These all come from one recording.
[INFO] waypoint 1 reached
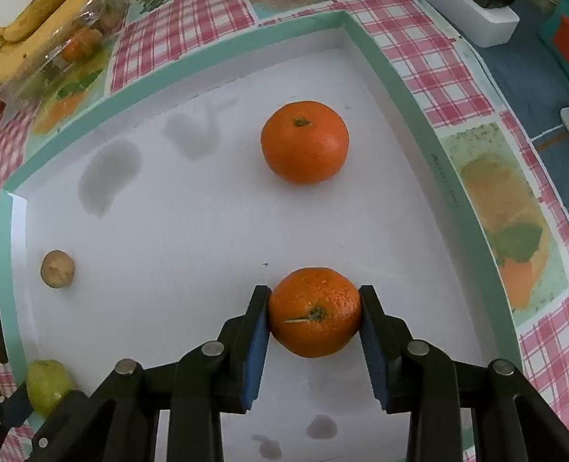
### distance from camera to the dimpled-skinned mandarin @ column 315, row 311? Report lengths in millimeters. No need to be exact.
99

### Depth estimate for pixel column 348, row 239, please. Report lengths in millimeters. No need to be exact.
134

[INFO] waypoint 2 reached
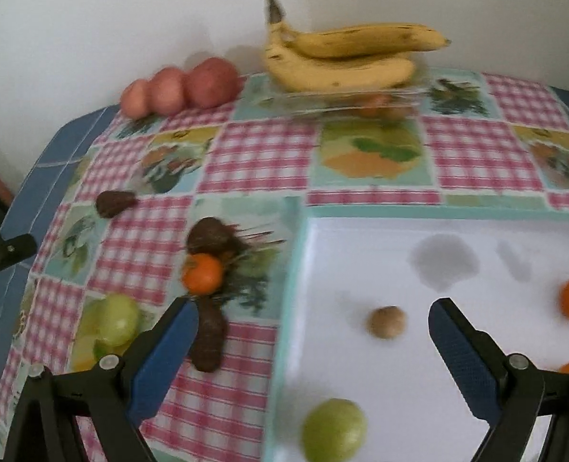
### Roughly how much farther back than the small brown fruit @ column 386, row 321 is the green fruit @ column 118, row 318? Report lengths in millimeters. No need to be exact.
36

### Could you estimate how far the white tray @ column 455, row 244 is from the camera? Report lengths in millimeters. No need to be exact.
210

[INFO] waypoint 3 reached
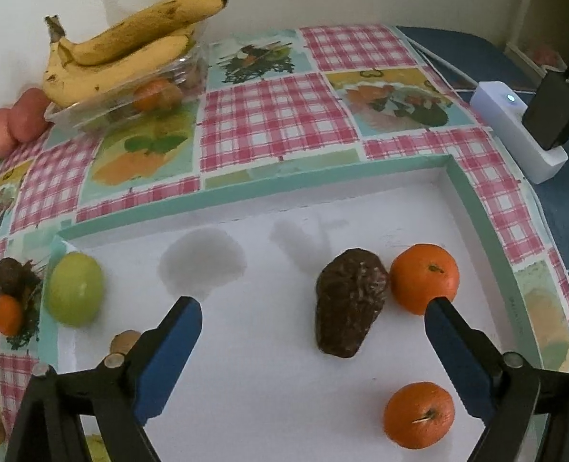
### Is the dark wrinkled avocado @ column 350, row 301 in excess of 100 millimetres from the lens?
Yep

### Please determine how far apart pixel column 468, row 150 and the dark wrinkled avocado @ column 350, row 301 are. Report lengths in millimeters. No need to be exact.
168

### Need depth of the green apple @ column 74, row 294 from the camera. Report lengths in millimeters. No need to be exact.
144

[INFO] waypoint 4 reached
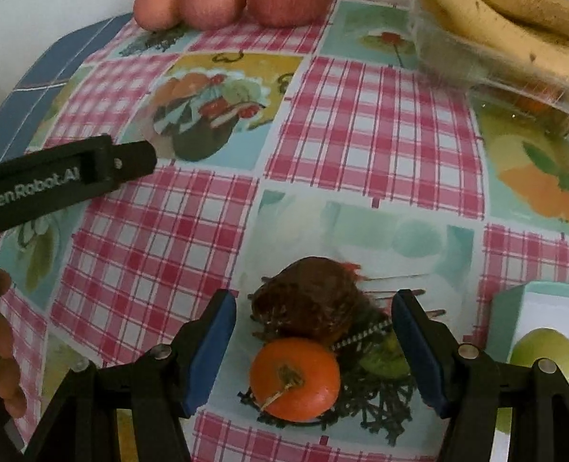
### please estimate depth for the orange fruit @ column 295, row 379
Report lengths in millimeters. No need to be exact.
95

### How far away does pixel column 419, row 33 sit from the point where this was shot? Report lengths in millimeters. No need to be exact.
142

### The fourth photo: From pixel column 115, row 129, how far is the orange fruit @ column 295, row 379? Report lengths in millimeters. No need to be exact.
213

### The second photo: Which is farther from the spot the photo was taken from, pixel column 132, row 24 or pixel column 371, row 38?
pixel column 132, row 24

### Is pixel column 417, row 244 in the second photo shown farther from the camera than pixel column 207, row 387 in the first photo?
Yep

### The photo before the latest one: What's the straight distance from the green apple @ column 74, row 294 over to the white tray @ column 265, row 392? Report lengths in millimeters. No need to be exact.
129

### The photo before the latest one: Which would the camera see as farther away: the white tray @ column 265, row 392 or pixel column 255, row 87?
pixel column 255, row 87

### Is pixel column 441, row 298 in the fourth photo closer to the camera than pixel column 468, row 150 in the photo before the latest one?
Yep

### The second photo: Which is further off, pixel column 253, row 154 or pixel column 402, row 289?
pixel column 253, row 154

